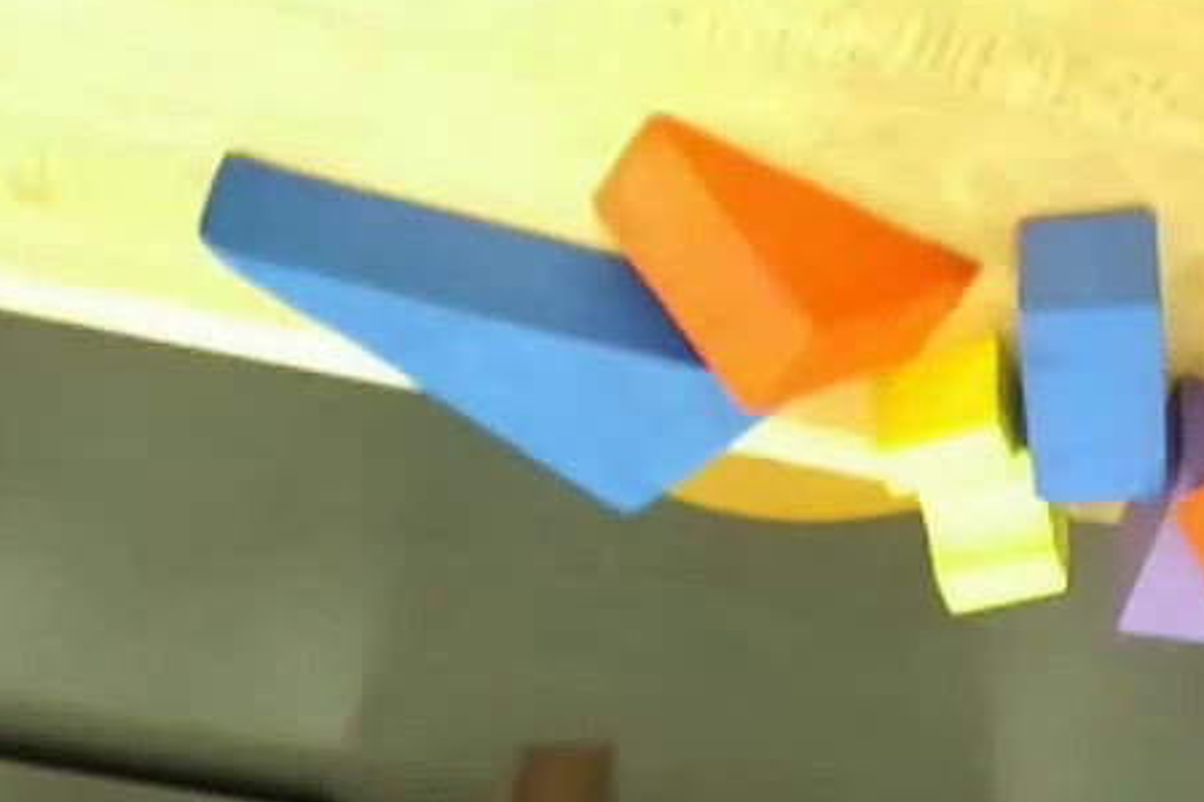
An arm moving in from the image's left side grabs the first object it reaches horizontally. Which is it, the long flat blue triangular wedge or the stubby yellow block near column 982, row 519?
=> the long flat blue triangular wedge
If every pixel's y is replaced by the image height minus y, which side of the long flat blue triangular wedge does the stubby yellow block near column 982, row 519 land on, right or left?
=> right
